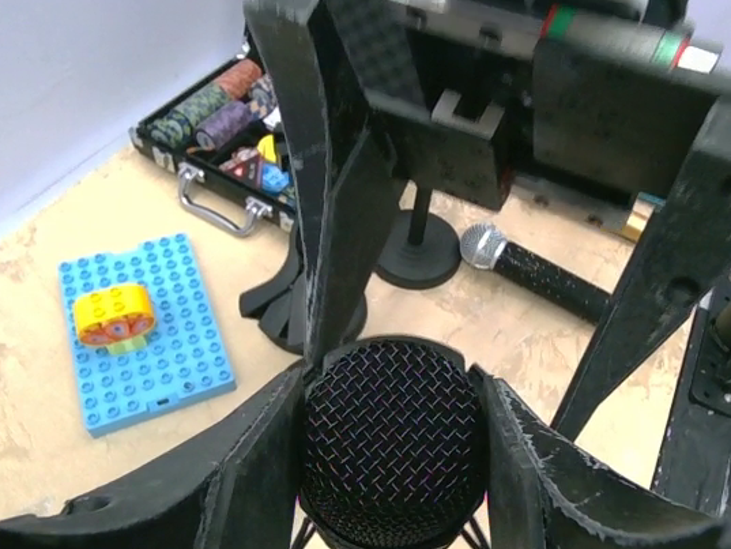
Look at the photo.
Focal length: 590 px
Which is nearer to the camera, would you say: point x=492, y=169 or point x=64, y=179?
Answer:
Point x=492, y=169.
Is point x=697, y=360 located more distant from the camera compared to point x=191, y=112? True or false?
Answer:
False.
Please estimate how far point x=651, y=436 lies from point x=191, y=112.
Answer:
Around 0.636 m.
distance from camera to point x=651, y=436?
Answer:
Around 0.546 m.
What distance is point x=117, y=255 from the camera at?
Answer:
Around 0.629 m.
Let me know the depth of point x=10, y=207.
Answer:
Around 0.682 m.
